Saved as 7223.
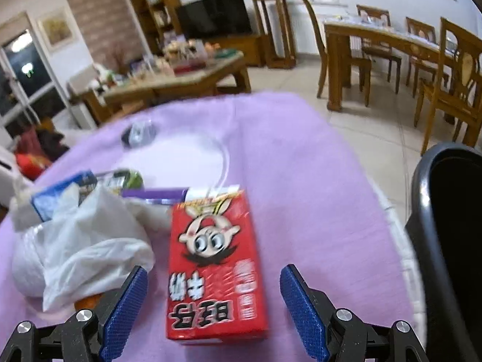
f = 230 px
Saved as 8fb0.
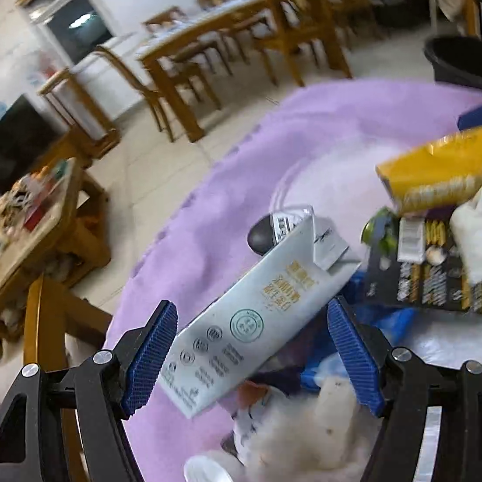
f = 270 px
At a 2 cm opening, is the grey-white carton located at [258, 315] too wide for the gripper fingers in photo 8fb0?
yes
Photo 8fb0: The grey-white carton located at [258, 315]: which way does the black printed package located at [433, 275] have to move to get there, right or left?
left
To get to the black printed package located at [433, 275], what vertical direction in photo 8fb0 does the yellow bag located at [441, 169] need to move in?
down
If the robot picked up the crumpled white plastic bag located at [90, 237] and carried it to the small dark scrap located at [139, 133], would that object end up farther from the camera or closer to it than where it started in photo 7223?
farther
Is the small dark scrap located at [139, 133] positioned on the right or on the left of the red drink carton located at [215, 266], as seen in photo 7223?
left
